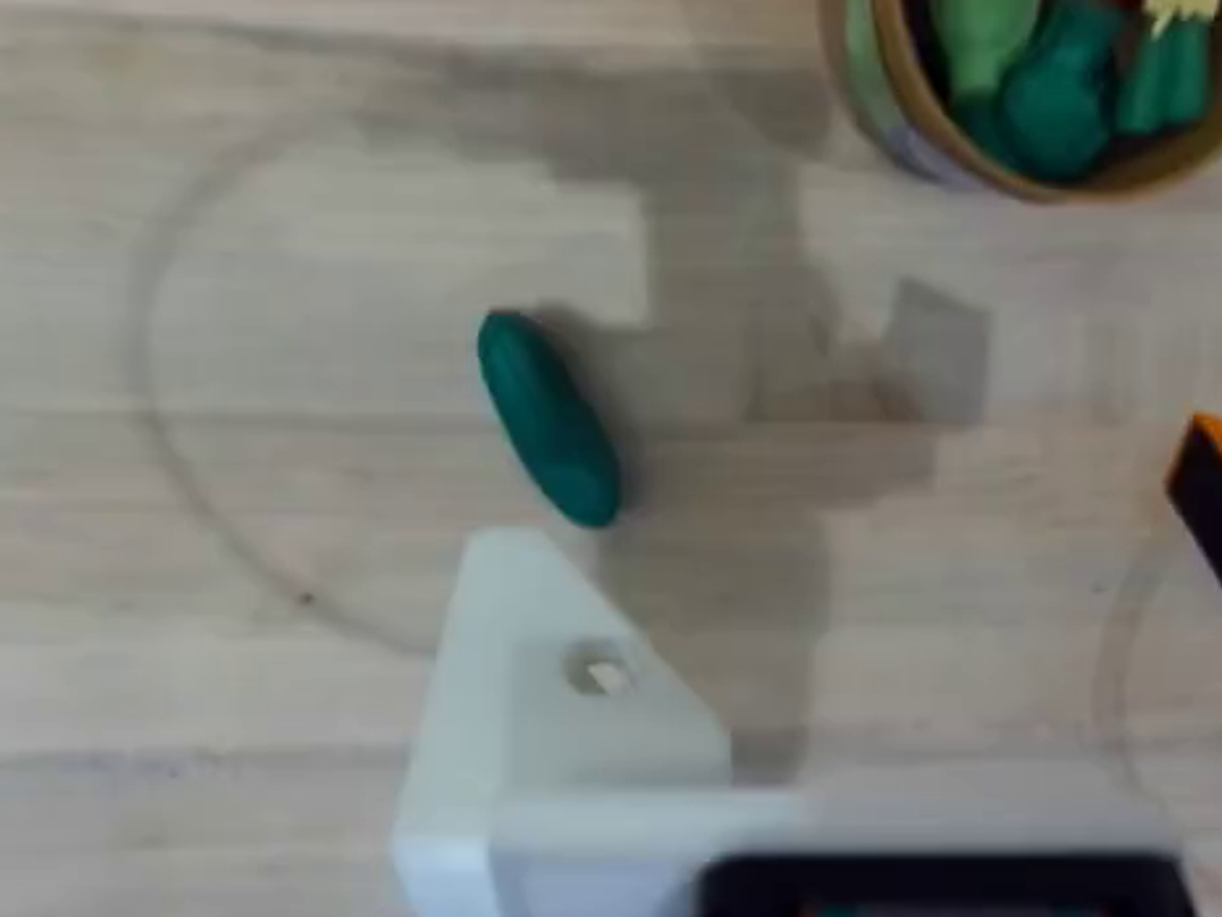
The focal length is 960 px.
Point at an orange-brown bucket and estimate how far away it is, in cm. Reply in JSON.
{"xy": [913, 124], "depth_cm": 32.6}
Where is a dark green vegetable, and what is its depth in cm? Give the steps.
Pixel: (547, 416)
Opposite edges: (497, 314), (601, 523)
Span in pixels = √((601 − 497)² + (523 − 314)²) = 233 px
Physical span ≈ 8.9 cm
Distance from the camera = focal length × physical span / span in pixels = 960 × 8.9 / 233 = 36.7 cm
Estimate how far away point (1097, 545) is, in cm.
42.6
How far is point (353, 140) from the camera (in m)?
0.363
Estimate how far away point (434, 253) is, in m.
0.372
